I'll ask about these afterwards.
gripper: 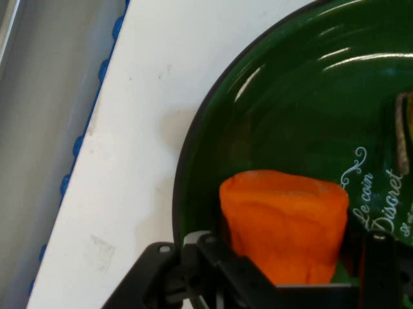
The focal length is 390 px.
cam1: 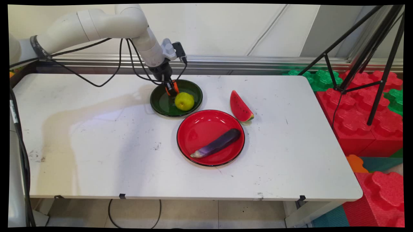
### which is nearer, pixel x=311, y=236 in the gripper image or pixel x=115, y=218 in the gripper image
pixel x=311, y=236 in the gripper image

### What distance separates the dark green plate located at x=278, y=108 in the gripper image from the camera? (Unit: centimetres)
22.2 centimetres

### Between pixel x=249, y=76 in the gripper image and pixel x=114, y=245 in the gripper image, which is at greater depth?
pixel x=114, y=245 in the gripper image

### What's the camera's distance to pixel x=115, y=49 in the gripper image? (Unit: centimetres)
25.1 centimetres

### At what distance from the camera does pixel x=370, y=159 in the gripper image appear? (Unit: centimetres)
21.1 centimetres

